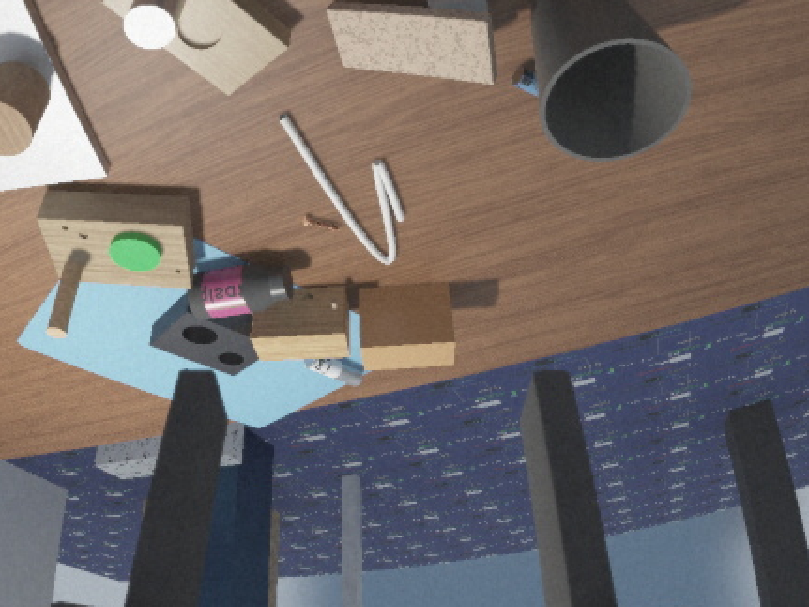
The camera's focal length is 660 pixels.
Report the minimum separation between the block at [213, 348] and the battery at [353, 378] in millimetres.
56
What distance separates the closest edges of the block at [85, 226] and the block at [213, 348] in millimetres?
44
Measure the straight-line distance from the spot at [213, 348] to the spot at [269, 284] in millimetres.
138
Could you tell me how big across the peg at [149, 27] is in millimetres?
28
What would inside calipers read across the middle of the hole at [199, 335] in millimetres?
36
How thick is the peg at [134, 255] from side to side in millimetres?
43
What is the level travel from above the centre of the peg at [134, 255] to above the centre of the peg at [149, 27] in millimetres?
238
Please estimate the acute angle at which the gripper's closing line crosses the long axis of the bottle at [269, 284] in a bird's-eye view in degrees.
13
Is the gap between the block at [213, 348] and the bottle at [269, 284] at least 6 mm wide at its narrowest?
Yep.
